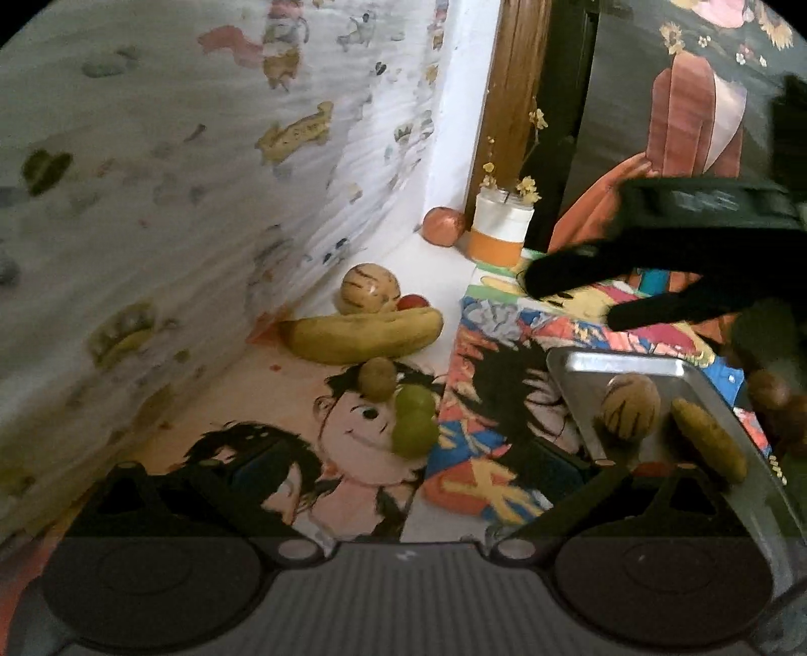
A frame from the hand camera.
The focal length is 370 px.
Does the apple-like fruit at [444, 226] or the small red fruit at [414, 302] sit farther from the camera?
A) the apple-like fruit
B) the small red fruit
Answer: A) the apple-like fruit
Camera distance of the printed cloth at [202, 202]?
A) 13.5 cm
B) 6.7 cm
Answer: A) 13.5 cm
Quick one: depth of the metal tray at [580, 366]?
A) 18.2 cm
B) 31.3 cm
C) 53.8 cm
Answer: B) 31.3 cm
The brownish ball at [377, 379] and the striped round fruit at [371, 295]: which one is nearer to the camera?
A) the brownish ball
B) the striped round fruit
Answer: A) the brownish ball
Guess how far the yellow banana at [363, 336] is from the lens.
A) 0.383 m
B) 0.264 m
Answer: B) 0.264 m
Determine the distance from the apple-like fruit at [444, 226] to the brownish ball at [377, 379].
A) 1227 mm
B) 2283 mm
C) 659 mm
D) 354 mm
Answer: D) 354 mm
